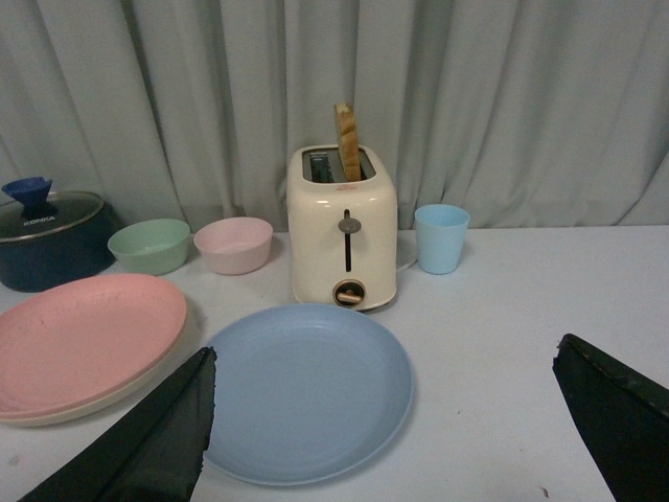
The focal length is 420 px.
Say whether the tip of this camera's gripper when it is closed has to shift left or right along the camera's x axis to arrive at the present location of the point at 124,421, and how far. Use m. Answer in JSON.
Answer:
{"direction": "left", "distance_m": 0.045}

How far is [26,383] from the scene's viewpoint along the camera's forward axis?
17.10 inches

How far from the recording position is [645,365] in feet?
1.476

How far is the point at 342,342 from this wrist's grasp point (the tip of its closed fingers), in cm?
38.4

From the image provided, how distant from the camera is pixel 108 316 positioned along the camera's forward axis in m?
0.528

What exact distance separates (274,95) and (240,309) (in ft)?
0.992

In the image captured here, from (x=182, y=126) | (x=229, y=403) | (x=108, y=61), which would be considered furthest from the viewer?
(x=182, y=126)

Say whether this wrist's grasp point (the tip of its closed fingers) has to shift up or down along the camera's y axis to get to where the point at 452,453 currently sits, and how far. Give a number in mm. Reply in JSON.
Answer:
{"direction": "down", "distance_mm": 151}

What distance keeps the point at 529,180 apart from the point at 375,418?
18.74 inches

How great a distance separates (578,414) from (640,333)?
0.513 m

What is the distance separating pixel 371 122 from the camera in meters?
0.602

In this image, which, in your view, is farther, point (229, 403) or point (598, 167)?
point (598, 167)

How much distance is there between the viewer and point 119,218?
0.705 metres

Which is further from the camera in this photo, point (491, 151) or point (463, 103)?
point (491, 151)

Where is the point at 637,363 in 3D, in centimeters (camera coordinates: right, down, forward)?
(33.2, 11.8, 45.3)

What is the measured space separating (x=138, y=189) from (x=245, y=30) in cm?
30.7

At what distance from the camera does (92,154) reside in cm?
63.5

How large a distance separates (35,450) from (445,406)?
38.3 cm

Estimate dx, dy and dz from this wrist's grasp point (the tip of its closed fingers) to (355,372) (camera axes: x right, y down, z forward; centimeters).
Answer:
(1.4, 10.0, 33.8)

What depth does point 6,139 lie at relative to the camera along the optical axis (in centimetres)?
62.5

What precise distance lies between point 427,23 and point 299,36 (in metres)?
0.172

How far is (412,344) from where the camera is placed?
0.485 m

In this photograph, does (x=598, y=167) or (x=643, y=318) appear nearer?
(x=643, y=318)

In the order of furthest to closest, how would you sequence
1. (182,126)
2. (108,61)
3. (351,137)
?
(182,126) > (108,61) > (351,137)

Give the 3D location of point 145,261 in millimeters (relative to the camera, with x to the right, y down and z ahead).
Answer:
(-273, 8, 598)

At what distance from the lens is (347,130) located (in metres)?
0.503

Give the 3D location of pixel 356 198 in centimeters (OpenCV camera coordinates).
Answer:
(2.4, -6.4, 46.1)
